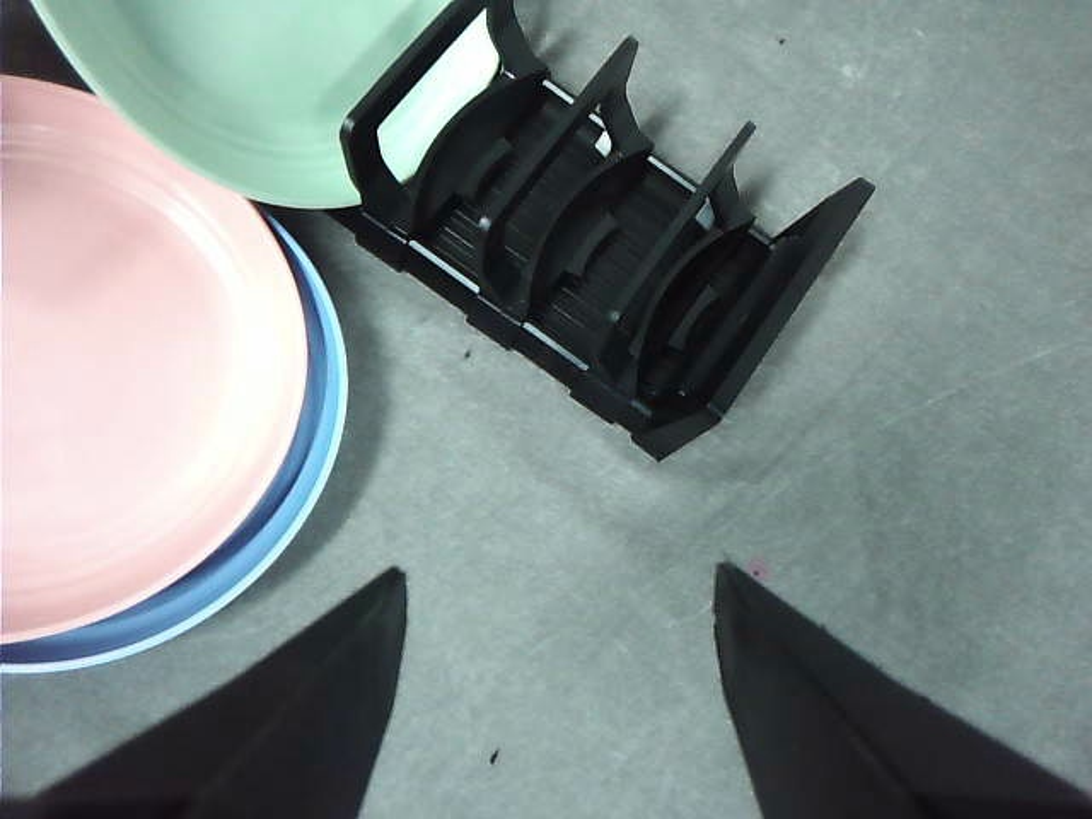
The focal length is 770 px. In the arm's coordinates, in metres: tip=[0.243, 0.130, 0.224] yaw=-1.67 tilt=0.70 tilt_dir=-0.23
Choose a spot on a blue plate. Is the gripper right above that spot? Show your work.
Blue plate: pixel (236, 563)
Going straight down, the gripper lands at: (502, 636)
Gap right in the picture ≈ -0.100 m
Gap up in the picture ≈ 0.023 m
Picture right, in the arm's axes = (cos(yaw), sin(yaw)) = (cos(-1.67), sin(-1.67)) = (-0.099, -0.995)
Picture up, in the arm's axes = (-sin(yaw), cos(yaw)) = (0.995, -0.099)
Move = gap right · picture right + gap up · picture up = -0.100 · (-0.099, -0.995) + 0.023 · (0.995, -0.099) = (0.033, 0.097) m
New position = tip + move = (0.243, 0.130) + (0.033, 0.097) = (0.276, 0.227) m
Length of the move = √(0.033² + 0.097²) = 0.102 m
Lined up (within 0.02 m)? 0.102 ≥ 0.02, so no
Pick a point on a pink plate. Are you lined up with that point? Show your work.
Pink plate: pixel (157, 340)
Going straight down, the gripper lands at: (502, 636)
Gap right in the picture ≈ -0.145 m
Gap up in the picture ≈ 0.113 m
Picture right, in the arm's axes = (cos(yaw), sin(yaw)) = (cos(-1.67), sin(-1.67)) = (-0.099, -0.995)
Picture up, in the arm's axes = (-sin(yaw), cos(yaw)) = (0.995, -0.099)
Move = gap right · picture right + gap up · picture up = -0.145 · (-0.099, -0.995) + 0.113 · (0.995, -0.099) = (0.127, 0.133) m
New position = tip + move = (0.243, 0.130) + (0.127, 0.133) = (0.370, 0.263) m
Length of the move = √(0.127² + 0.133²) = 0.184 m
Lined up (within 0.02 m)? 0.184 ≥ 0.02, so no
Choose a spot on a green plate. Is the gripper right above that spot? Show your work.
Green plate: pixel (244, 86)
Going straight down, the gripper lands at: (502, 636)
Gap right in the picture ≈ -0.109 m
Gap up in the picture ≈ 0.200 m
Picture right, in the arm's axes = (cos(yaw), sin(yaw)) = (cos(-1.67), sin(-1.67)) = (-0.099, -0.995)
Picture up, in the arm's axes = (-sin(yaw), cos(yaw)) = (0.995, -0.099)
Move = gap right · picture right + gap up · picture up = -0.109 · (-0.099, -0.995) + 0.200 · (0.995, -0.099) = (0.210, 0.089) m
New position = tip + move = (0.243, 0.130) + (0.210, 0.089) = (0.453, 0.219) m
Length of the move = √(0.210² + 0.089²) = 0.228 m
Lined up (within 0.02 m)? 0.228 ≥ 0.02, so no
